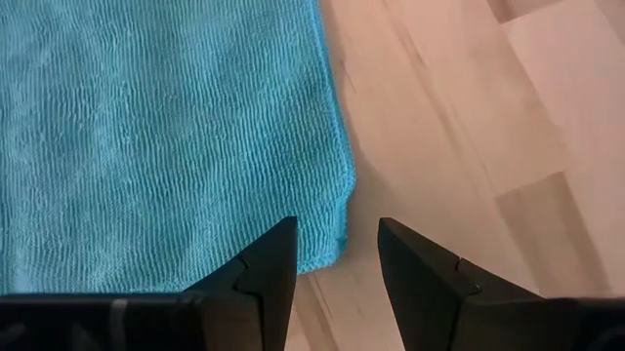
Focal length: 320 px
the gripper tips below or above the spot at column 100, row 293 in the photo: Above.
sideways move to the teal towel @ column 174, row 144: Left 7.4 centimetres.
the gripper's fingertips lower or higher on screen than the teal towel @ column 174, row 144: Lower.
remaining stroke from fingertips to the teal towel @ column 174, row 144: 4.3 centimetres.
